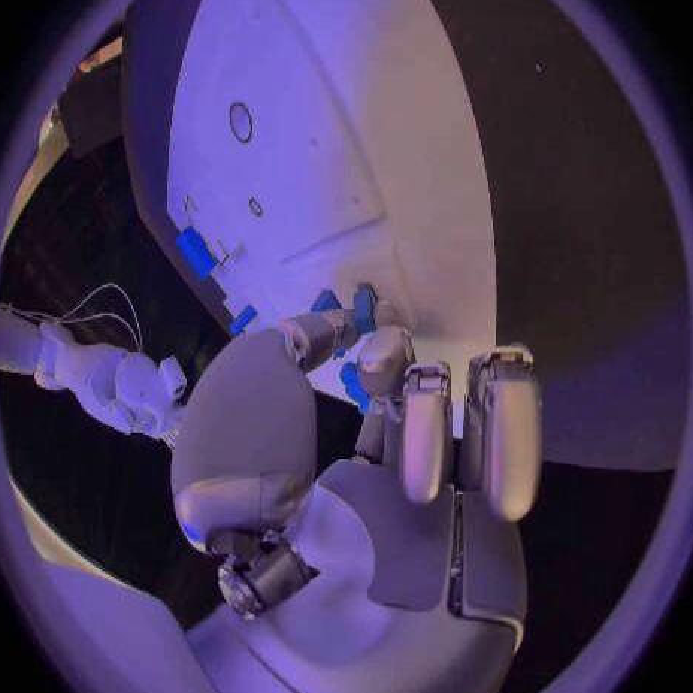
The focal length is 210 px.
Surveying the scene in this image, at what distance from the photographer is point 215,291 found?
318mm

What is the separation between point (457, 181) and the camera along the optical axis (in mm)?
74

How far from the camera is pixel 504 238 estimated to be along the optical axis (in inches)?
3.10

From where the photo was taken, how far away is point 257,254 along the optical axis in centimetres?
17.9

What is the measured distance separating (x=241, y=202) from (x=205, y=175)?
0.179 feet

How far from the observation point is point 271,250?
0.16m

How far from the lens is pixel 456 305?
117 millimetres

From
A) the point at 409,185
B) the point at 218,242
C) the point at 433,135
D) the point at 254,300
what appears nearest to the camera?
the point at 433,135

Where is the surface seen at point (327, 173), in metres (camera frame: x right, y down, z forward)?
(-0.010, -0.076, 0.096)

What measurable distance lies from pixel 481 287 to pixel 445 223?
0.04 meters

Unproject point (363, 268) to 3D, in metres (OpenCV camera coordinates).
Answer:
(0.011, -0.042, 0.132)

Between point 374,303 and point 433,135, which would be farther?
point 374,303

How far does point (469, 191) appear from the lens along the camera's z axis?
0.244ft

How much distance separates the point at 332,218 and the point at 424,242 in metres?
0.06

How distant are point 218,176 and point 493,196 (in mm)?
199

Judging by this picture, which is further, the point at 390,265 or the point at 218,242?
the point at 218,242

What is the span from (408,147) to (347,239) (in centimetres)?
6.0

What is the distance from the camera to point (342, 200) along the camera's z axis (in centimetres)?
10.3

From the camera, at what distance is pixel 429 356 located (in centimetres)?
15.8

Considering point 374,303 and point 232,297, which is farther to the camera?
point 232,297

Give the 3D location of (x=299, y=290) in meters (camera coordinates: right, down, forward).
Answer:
(-0.044, -0.042, 0.183)

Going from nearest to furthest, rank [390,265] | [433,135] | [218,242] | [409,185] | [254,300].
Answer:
[433,135] < [409,185] < [390,265] < [218,242] < [254,300]

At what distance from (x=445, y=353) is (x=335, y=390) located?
19.7 cm
